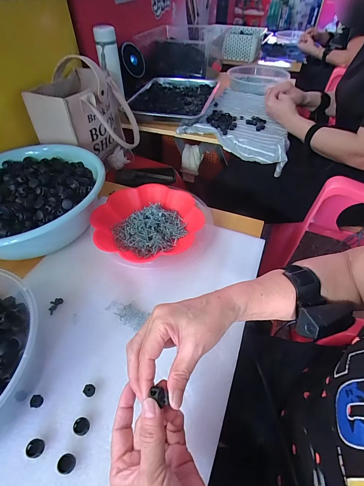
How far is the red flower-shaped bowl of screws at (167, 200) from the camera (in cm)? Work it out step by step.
Opposite edges: (90, 222), (205, 222)
Physical size ≈ 22.8 cm
Size in the image = 205 - 90 = 115 px
Focal length ≈ 260 px
Distance = focal length * physical size / size in the image = 260 * 22.8 / 115 = 51.5 cm
